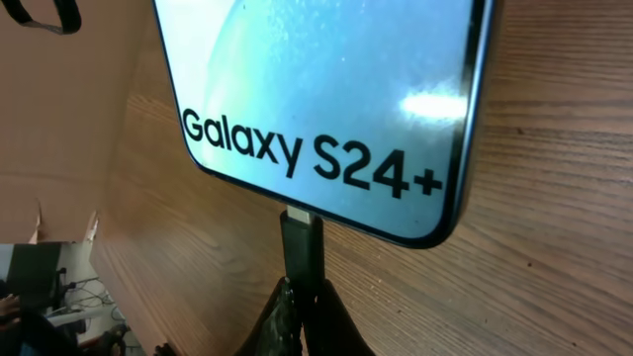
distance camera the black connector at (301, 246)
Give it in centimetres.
8.5 centimetres from the camera.
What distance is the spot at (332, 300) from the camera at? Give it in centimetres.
Close to 7.5 centimetres.
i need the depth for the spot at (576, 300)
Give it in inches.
8.5 inches.
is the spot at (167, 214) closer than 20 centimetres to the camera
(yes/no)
no
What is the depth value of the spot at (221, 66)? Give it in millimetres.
It's about 69 millimetres away.
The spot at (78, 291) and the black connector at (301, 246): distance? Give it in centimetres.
Roughly 383.9 centimetres in a straight line.
